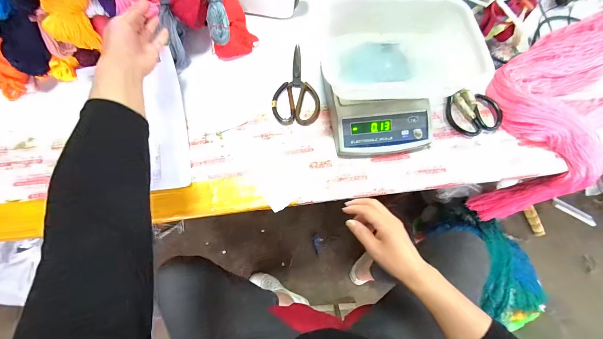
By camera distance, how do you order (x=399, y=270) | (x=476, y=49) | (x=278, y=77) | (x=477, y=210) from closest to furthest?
(x=399, y=270), (x=476, y=49), (x=278, y=77), (x=477, y=210)

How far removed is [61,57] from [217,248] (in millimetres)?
781

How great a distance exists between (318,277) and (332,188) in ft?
2.17

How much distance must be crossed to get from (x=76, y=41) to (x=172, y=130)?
8.91 inches

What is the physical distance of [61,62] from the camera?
54.2 cm

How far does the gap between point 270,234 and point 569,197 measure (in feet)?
4.61

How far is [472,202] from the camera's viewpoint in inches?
31.52

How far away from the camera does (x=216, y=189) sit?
49.1 centimetres

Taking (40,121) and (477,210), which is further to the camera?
(477,210)

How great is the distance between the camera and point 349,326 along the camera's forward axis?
590 millimetres

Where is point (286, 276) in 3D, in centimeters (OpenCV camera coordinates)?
(-6.1, 42.7, 103.8)

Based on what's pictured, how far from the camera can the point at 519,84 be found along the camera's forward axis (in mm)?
541

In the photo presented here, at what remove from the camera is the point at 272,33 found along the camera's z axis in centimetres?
62.4

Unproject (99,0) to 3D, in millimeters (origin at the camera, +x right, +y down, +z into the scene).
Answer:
(-352, -296, 456)

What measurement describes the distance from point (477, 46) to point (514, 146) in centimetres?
24.6

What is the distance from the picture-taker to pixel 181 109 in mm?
533

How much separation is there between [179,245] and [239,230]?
0.25m

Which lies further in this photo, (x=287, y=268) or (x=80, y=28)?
(x=287, y=268)

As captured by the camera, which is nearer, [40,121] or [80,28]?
[80,28]

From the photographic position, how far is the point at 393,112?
0.50 m

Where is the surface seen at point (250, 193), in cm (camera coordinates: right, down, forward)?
(-9.6, 4.5, 48.9)

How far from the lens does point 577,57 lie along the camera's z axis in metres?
0.59

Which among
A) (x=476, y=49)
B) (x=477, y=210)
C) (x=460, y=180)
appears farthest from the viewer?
(x=477, y=210)
